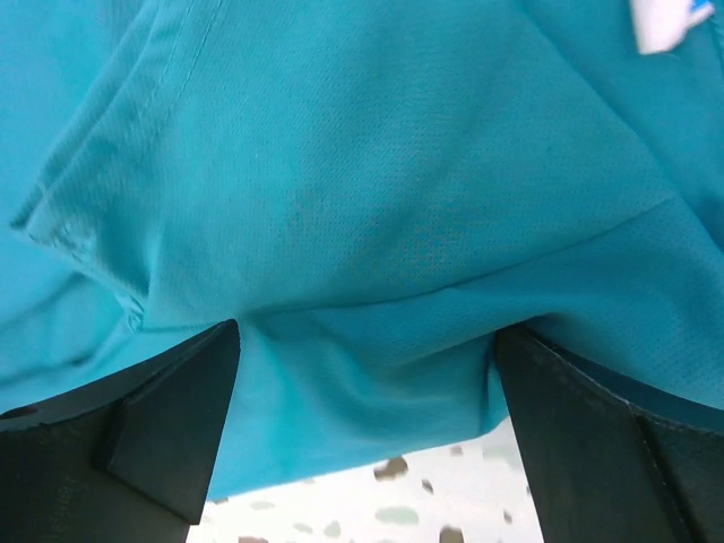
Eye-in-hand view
- the spot at pixel (511, 89) distance from lens (inches): 4.7
- the spot at pixel (212, 41) distance from lens (inches): 5.2
- the spot at pixel (104, 195) distance from lens (inches): 5.9
- the spot at pixel (358, 252) distance from lens (inches): 5.4
